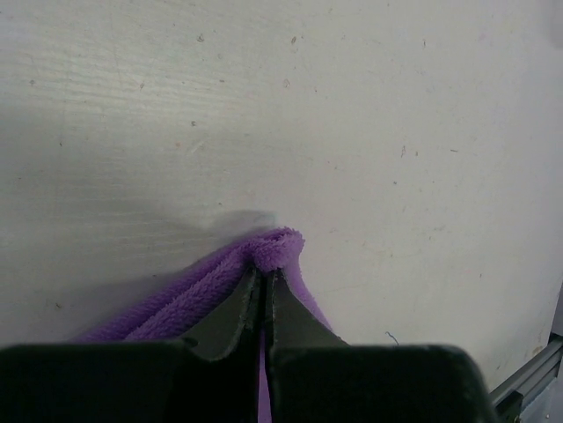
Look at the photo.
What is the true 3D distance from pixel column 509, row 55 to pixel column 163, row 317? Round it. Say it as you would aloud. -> Thirty-two centimetres.
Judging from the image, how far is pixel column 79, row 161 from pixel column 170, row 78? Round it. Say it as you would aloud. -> Four centimetres.
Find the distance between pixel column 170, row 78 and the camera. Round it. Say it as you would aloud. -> Twelve centimetres.
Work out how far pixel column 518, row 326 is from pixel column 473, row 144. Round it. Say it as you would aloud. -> Twenty-nine centimetres.
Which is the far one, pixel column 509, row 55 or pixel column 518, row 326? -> Pixel column 518, row 326.
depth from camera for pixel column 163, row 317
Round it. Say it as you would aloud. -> Thirteen centimetres.
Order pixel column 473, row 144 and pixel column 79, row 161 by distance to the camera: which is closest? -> Pixel column 79, row 161.
